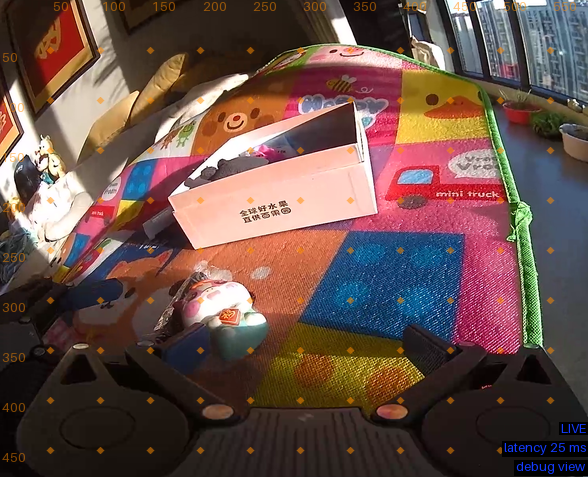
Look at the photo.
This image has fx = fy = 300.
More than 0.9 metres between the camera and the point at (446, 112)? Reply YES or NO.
NO
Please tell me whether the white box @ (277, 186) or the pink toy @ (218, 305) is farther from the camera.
the white box
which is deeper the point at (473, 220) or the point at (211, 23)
the point at (211, 23)
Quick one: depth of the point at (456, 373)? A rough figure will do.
approx. 0.06 metres
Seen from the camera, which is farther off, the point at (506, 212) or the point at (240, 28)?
the point at (240, 28)
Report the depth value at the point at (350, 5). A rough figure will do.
approx. 0.82 metres
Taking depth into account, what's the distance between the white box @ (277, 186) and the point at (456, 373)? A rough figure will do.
approx. 0.22 metres
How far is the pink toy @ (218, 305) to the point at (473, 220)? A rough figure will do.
approx. 0.20 metres
